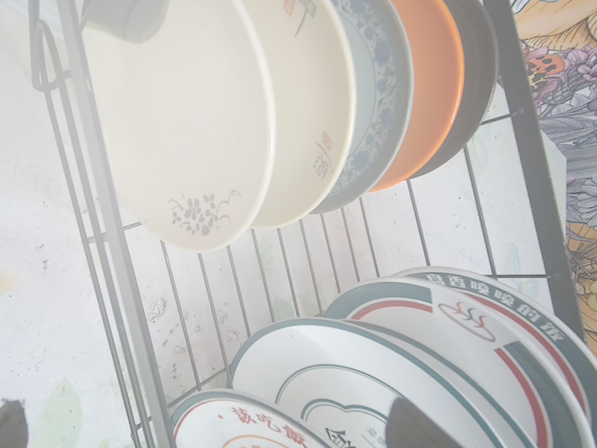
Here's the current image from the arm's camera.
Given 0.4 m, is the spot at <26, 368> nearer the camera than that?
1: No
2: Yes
2
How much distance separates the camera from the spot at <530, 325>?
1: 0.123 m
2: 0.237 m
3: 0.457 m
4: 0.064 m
2
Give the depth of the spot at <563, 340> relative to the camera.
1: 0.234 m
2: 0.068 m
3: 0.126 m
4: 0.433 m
1
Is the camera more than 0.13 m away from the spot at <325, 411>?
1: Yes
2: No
1
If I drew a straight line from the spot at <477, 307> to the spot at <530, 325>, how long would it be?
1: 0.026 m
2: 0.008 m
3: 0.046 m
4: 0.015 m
1
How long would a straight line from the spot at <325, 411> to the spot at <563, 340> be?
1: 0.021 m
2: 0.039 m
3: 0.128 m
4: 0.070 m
3
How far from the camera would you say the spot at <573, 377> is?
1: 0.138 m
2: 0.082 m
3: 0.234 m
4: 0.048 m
3
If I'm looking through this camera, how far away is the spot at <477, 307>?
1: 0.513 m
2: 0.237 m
2
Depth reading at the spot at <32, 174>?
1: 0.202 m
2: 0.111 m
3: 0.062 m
1
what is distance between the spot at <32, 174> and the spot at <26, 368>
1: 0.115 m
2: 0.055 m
1
